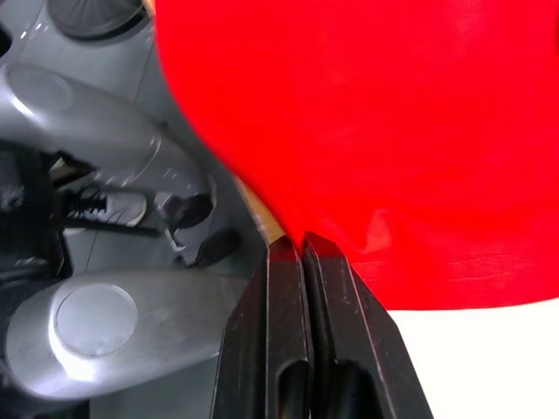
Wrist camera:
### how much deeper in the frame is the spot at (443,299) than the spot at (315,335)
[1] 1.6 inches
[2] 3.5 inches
[1]

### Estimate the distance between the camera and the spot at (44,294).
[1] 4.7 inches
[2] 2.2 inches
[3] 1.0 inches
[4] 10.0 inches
[4]

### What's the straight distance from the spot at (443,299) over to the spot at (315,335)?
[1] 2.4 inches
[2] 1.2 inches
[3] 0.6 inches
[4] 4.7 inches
[1]

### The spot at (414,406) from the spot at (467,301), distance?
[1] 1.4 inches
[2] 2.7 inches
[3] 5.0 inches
[2]

